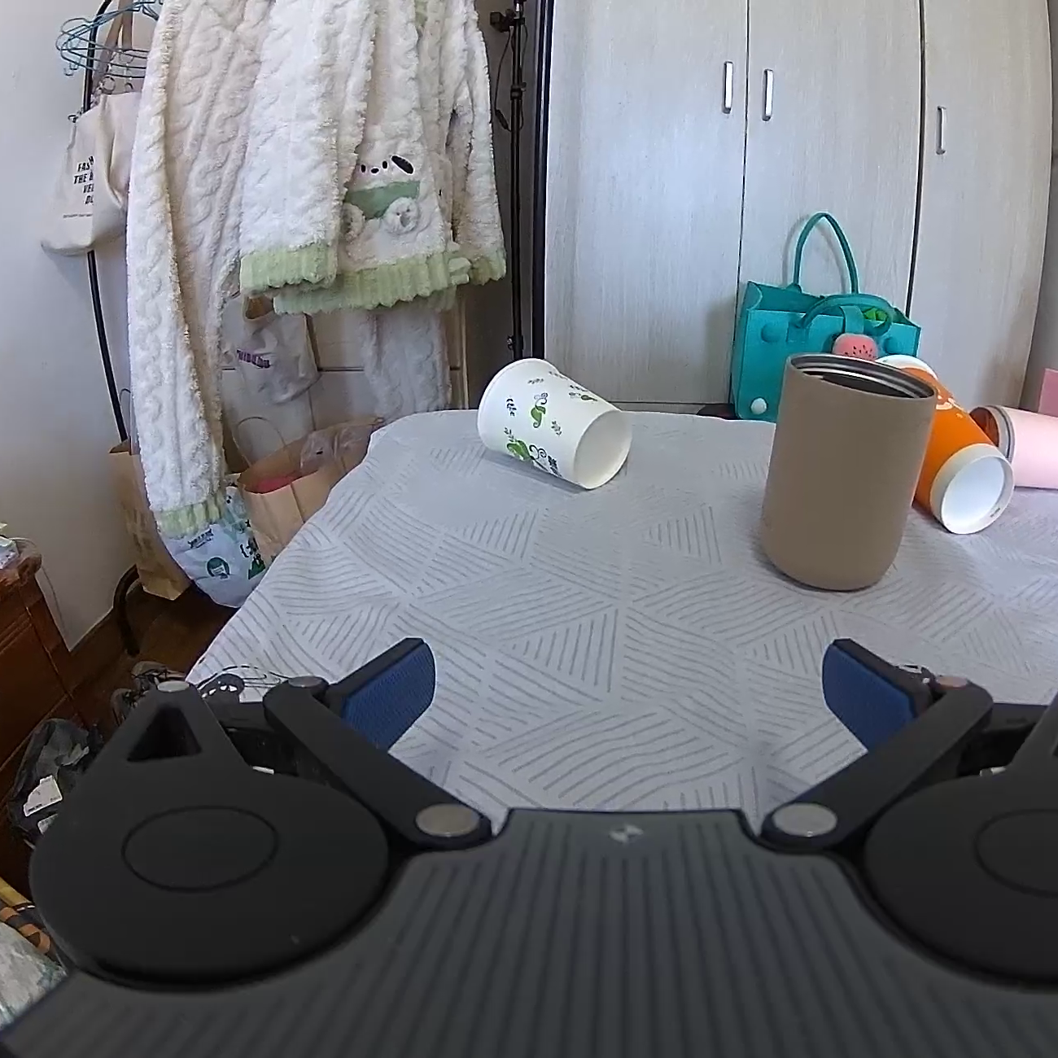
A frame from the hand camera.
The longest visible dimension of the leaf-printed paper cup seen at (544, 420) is 9.8 cm.
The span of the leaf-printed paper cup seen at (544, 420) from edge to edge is 5.8 cm.
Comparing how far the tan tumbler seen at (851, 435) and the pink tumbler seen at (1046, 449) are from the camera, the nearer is the tan tumbler.
